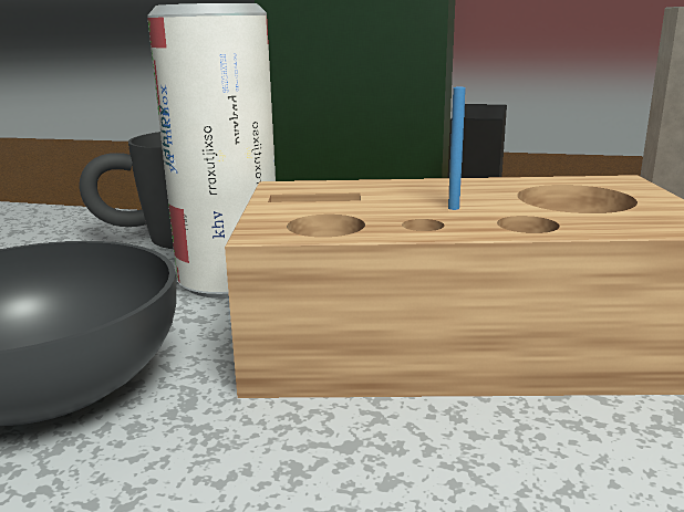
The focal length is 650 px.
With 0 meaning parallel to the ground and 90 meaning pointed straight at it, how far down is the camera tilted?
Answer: About 20°
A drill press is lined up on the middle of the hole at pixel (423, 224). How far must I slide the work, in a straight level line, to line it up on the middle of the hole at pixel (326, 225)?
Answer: About 34 millimetres
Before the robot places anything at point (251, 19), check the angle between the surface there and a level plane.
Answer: About 89°
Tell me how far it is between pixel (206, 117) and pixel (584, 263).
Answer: About 167 millimetres
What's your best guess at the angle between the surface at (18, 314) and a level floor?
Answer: About 49°
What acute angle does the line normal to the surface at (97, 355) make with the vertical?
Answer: About 83°
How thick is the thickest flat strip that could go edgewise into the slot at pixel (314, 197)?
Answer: About 13 millimetres
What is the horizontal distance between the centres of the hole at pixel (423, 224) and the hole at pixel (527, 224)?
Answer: About 36 millimetres
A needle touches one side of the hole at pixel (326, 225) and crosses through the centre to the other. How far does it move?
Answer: About 28 millimetres
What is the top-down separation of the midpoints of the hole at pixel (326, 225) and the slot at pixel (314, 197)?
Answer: About 39 millimetres
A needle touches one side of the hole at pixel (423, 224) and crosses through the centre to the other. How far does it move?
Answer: About 15 millimetres
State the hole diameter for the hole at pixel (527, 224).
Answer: About 21 millimetres
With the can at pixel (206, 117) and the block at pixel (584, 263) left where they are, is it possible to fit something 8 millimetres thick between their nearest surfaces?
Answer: No
